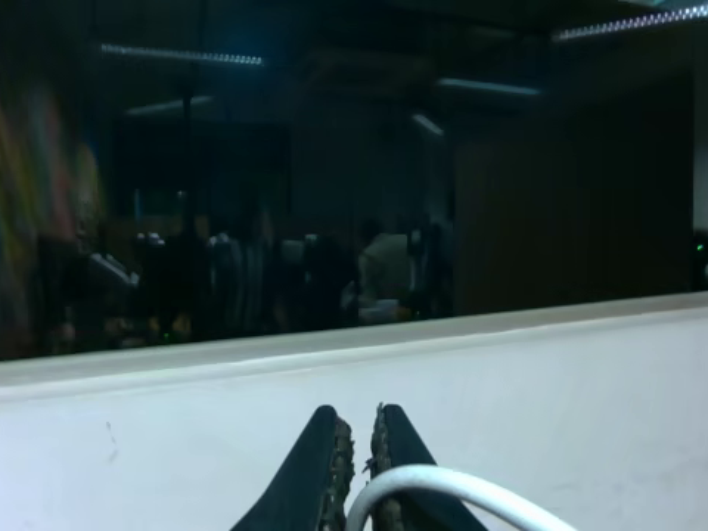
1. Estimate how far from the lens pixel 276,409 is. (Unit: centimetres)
The depth is 48.9 centimetres.
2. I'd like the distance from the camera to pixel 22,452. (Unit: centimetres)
About 41.5 centimetres from the camera.
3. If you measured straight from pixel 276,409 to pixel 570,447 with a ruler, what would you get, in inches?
Roughly 15.8 inches.
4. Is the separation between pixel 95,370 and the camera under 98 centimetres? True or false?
true
